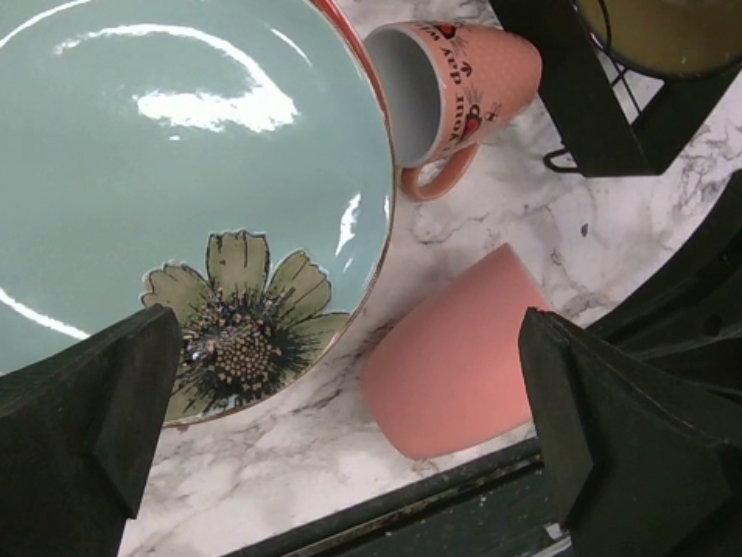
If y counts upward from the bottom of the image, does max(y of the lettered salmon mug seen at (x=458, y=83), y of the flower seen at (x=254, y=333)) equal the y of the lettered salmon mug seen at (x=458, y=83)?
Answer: yes
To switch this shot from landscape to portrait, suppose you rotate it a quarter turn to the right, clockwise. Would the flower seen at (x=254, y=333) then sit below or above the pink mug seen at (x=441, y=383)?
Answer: above
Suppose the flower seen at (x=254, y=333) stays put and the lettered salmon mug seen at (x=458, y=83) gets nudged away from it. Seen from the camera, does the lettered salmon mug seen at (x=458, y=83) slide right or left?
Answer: right
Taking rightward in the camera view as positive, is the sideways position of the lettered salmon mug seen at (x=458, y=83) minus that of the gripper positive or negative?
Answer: positive
